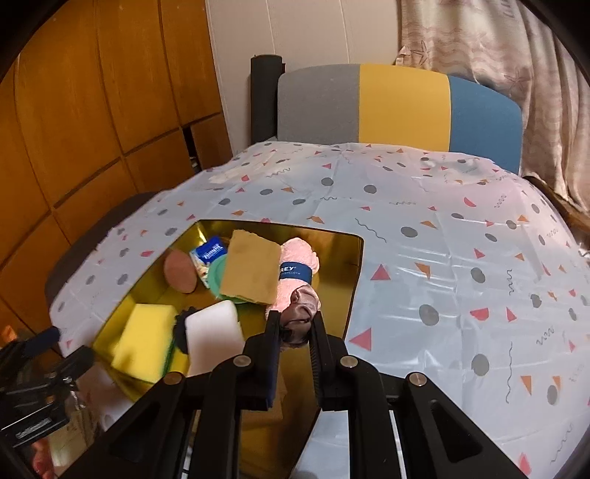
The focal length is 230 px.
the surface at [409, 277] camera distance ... 282mm
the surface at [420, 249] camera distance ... 320mm
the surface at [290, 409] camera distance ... 182mm
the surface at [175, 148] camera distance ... 974mm
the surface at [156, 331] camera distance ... 228mm
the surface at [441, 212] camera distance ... 420mm
